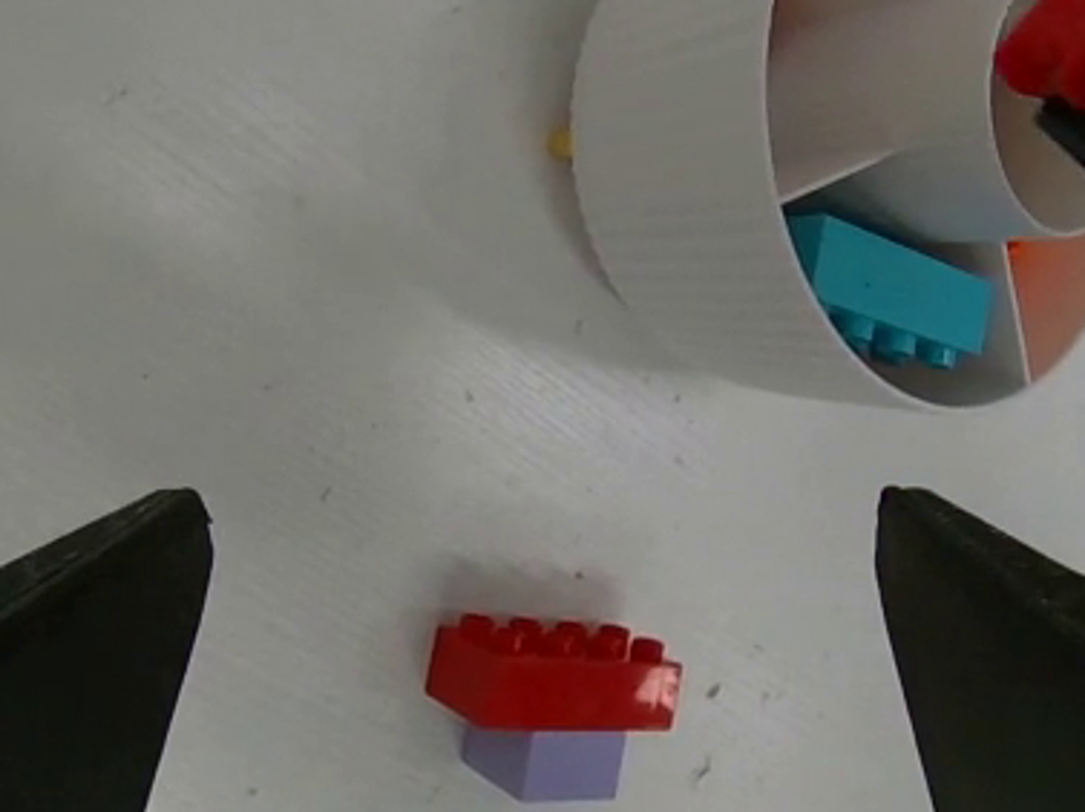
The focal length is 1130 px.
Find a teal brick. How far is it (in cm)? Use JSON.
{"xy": [899, 303], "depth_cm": 26.9}
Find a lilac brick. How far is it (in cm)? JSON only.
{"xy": [574, 764], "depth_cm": 30.0}
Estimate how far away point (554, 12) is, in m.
0.31
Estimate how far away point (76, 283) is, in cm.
24.9
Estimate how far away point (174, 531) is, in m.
0.14
